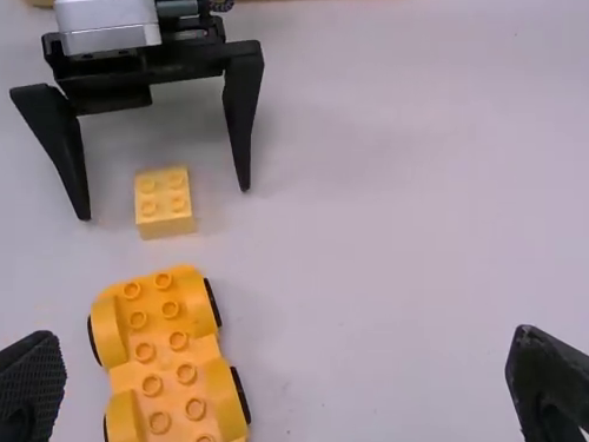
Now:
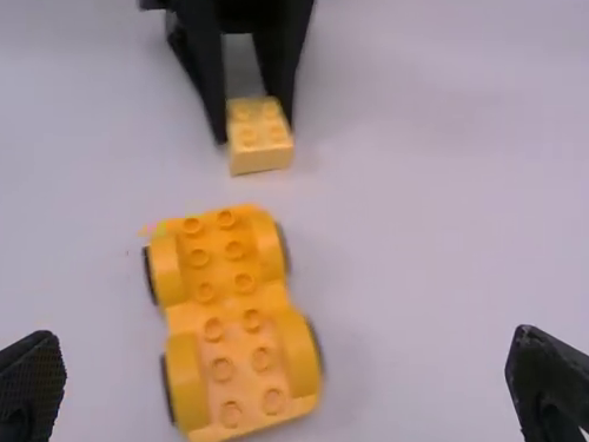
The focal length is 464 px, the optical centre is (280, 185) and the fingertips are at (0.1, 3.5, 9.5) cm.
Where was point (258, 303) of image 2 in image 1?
[190, 358]
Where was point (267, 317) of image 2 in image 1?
[199, 370]
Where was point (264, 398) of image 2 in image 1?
out of view
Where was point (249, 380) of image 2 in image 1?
[183, 429]
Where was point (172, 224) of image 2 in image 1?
[114, 291]
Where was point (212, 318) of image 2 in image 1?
[150, 376]
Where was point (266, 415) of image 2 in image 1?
out of view
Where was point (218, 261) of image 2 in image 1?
[155, 321]
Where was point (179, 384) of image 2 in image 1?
[118, 441]
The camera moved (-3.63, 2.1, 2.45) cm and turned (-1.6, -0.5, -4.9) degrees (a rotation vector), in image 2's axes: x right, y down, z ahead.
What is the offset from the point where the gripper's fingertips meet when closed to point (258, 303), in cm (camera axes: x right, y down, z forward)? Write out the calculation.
Same point in image 1: (190, 358)
Lens distortion: small
Corrected for the turn = (190, 358) rotated by (1.6, 0.5, 4.9) degrees = (181, 335)
Parallax in x = 181 - 258 = -77 px
Pixels from centre = 181 - 280 = -99 px
Depth = (focal length * move right - pixels from centre * move ahead) / parallax = (464 * (-3.63) - (-99) * 2.45) / (-77) = (-1684.32 - (-242.55)) / (-77) = -1441.77 / (-77) = 18.7 cm
Right of the camera = (x - centre x) * depth / focal length = (258 - 280) * 18.7 / 464 = -0.9 cm
Down from the camera = (y - centre y) * depth / focal length = (303 - 185) * 18.7 / 464 = 4.8 cm
Offset = (right, down, depth) - fingertips = (-0.9, 4.8, 18.7) - (0.1, 3.5, 9.5) = (-1.0, 1.3, 9.2) cm
Between the fingers? no
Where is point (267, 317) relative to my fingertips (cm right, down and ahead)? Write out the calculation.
Same point in image 1: (199, 370)
Lens distortion: small
Corrected for the turn = (199, 370) rotated by (1.6, 0.5, 4.9) degrees = (189, 348)
Parallax in x = 189 - 267 = -78 px
Pixels from centre = 189 - 280 = -91 px
Depth = (focal length * move right - pixels from centre * move ahead) / parallax = (464 * (-3.63) - (-91) * 2.45) / (-78) = (-1684.32 - (-222.95)) / (-78) = -1461.37 / (-78) = 18.7 cm
Right of the camera = (x - centre x) * depth / focal length = (267 - 280) * 18.7 / 464 = -0.5 cm
Down from the camera = (y - centre y) * depth / focal length = (317 - 185) * 18.7 / 464 = 5.3 cm
Offset = (right, down, depth) - fingertips = (-0.5, 5.3, 18.7) - (0.1, 3.5, 9.5) = (-0.6, 1.8, 9.2) cm
Between the fingers? no
